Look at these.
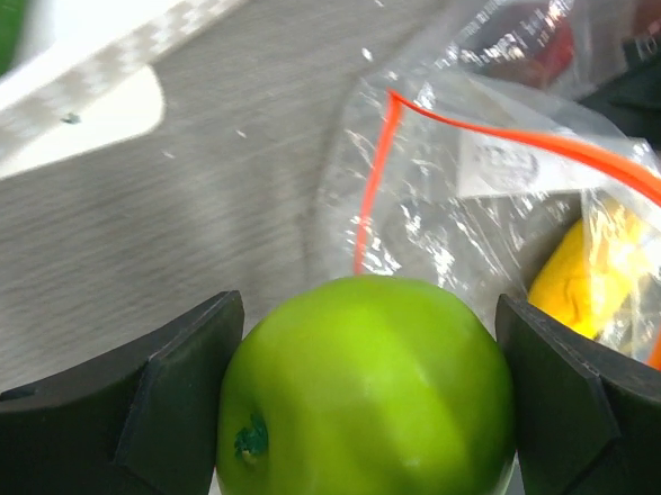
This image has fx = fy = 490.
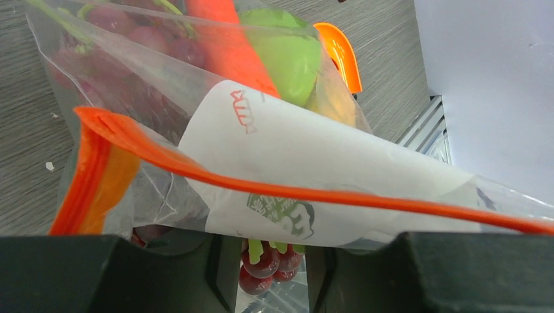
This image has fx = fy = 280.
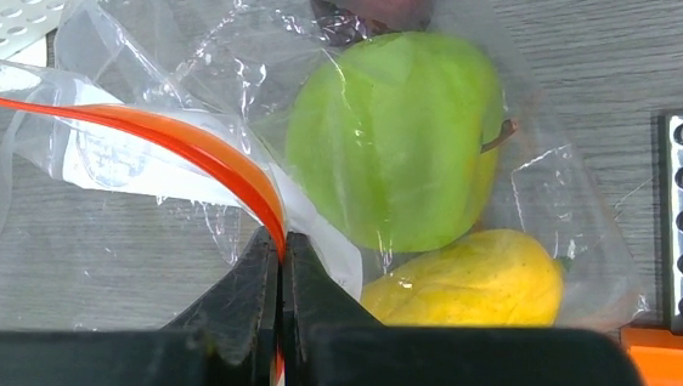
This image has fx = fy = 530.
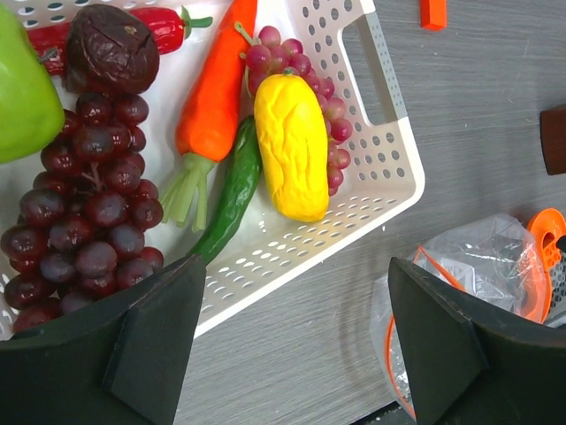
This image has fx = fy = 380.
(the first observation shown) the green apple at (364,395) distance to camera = 3.7 inches
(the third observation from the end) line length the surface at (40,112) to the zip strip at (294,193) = 6.5 inches
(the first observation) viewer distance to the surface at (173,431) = 4.1 inches
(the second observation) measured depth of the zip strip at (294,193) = 2.9 inches
